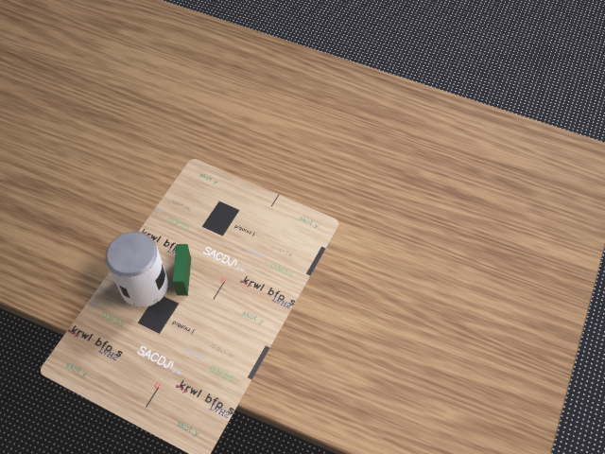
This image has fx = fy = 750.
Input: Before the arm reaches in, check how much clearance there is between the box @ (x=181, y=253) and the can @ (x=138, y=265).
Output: 14 mm
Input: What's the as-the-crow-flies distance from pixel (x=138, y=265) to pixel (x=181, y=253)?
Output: 94 mm
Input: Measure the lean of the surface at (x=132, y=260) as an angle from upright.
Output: 90 deg
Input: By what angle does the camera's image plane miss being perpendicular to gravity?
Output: 31 deg
